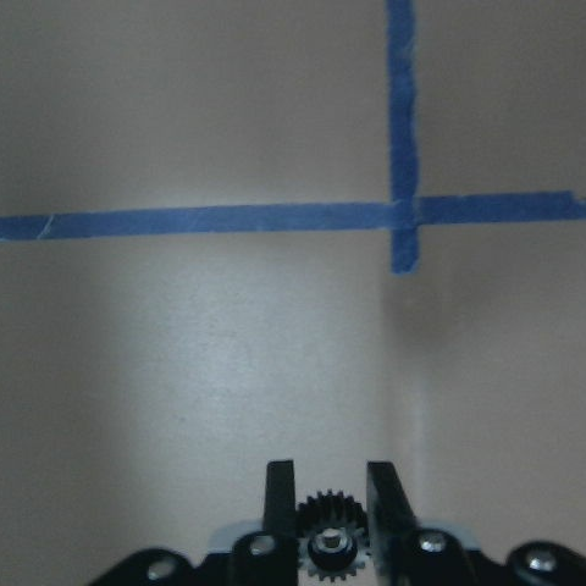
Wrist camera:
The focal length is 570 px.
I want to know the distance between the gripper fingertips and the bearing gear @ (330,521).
0.007 metres

